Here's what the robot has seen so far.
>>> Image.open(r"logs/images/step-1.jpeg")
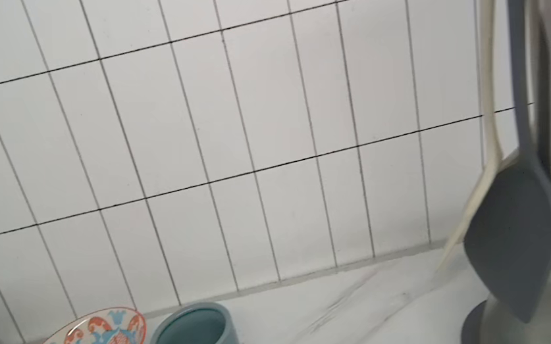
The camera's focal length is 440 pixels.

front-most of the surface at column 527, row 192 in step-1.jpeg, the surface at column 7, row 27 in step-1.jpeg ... The surface at column 527, row 192 in step-1.jpeg.
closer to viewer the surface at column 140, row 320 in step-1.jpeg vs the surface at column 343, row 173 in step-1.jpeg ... The surface at column 140, row 320 in step-1.jpeg.
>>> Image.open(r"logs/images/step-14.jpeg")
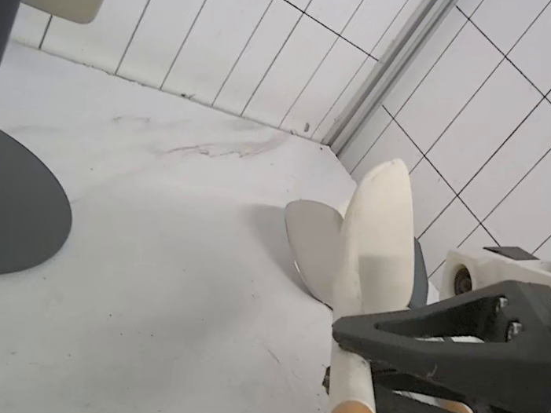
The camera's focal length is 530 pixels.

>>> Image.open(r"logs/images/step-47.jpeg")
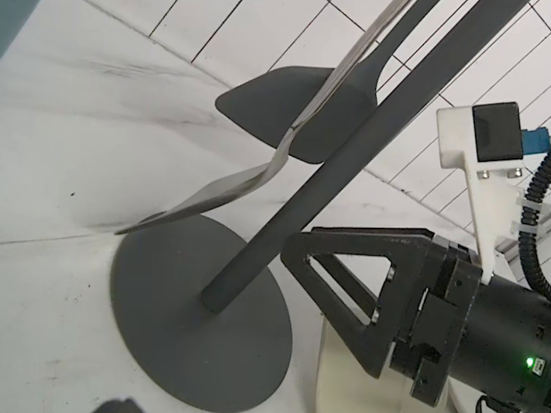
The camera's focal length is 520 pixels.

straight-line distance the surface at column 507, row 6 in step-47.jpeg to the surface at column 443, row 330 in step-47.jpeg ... 6 inches.
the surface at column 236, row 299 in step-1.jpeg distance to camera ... 21 inches.
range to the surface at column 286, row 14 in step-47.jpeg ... 22 inches.
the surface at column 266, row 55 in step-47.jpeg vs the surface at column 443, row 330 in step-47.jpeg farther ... The surface at column 266, row 55 in step-47.jpeg.
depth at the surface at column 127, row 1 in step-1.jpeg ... 18 inches.
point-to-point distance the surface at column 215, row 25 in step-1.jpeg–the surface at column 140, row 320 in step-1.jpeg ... 12 inches.
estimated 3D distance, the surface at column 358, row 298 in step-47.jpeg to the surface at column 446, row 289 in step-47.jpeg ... 3 inches.
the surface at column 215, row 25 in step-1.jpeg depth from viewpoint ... 19 inches.
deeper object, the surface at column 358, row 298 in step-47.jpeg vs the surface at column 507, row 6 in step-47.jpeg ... The surface at column 358, row 298 in step-47.jpeg.
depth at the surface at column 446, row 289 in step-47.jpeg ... 10 inches.
